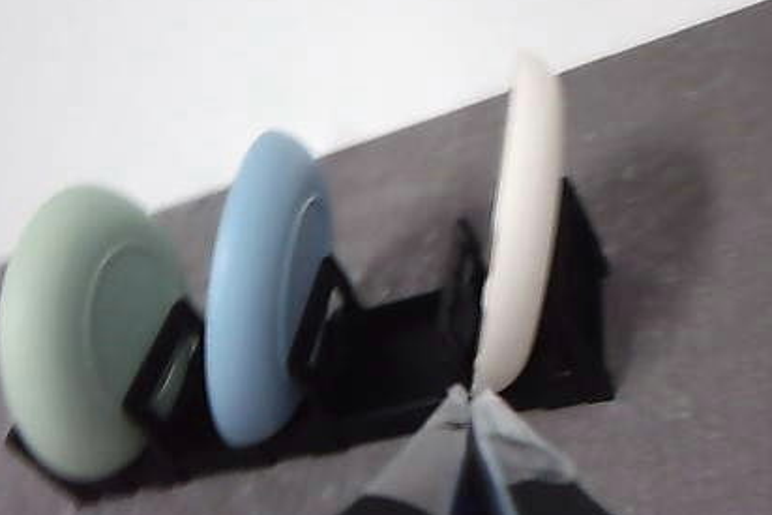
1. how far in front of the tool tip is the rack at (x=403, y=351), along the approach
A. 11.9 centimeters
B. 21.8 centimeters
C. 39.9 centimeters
C.
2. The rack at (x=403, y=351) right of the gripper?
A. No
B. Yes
A.
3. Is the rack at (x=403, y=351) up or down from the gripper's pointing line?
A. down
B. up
A.
